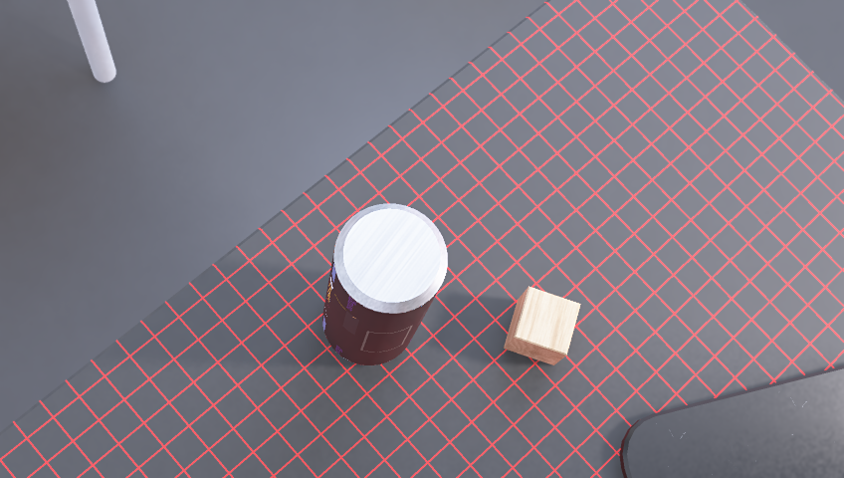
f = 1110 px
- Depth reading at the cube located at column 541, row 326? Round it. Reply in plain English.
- The depth is 62cm.
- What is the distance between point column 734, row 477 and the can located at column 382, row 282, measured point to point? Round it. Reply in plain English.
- roughly 26cm
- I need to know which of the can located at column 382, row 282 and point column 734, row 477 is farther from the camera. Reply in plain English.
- It would be point column 734, row 477.
